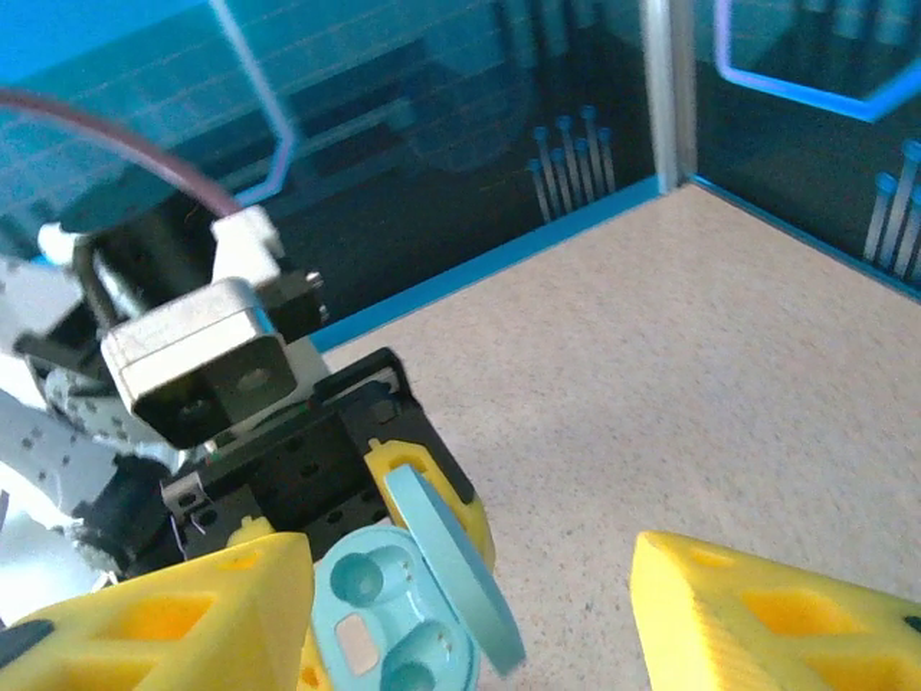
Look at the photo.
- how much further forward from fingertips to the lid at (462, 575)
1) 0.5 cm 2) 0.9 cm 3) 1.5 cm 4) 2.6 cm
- 4
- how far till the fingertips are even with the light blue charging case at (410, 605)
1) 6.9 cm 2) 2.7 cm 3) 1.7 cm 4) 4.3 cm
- 4
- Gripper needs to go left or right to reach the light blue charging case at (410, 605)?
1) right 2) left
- 2
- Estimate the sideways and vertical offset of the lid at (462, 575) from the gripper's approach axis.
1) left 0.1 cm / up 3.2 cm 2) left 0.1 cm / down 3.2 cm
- 2
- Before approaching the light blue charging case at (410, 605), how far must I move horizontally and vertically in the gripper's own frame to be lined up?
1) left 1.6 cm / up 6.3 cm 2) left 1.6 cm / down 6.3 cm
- 2
